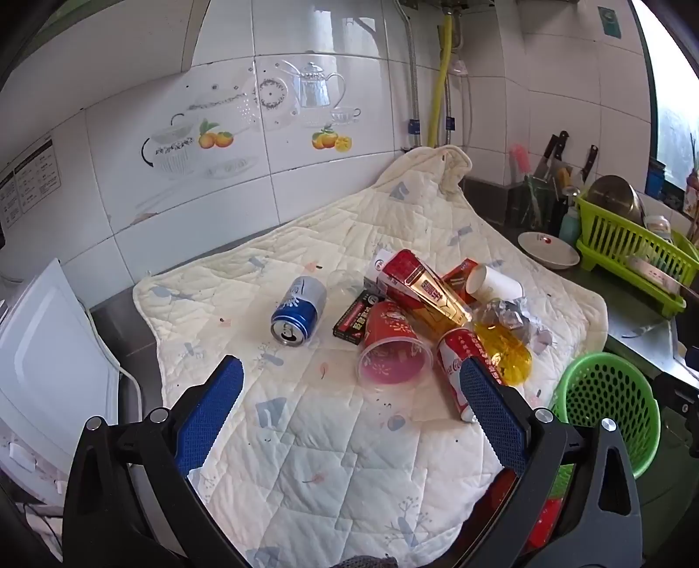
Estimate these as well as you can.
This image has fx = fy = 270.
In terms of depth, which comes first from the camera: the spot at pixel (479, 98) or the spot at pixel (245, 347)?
The spot at pixel (245, 347).
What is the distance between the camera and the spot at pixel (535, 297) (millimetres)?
About 435 millimetres.
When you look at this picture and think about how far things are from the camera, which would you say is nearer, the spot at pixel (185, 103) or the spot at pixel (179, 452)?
The spot at pixel (179, 452).
